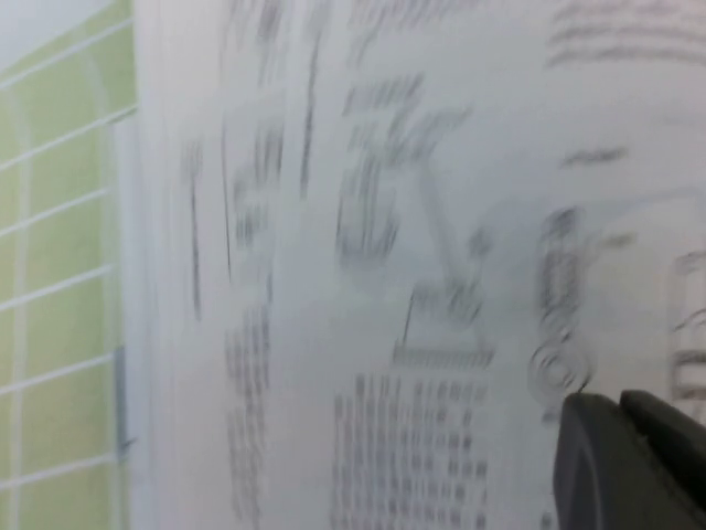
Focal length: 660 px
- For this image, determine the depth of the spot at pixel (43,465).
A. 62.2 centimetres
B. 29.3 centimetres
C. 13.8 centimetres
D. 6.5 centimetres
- B
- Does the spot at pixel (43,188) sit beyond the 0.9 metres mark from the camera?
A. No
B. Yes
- A
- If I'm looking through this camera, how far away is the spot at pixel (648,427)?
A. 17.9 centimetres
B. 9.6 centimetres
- B
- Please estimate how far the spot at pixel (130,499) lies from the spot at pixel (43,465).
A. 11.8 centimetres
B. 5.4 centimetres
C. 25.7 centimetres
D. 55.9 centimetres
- B
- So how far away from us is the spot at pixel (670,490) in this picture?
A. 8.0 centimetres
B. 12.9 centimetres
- A
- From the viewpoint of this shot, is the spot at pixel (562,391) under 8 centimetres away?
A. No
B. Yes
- A
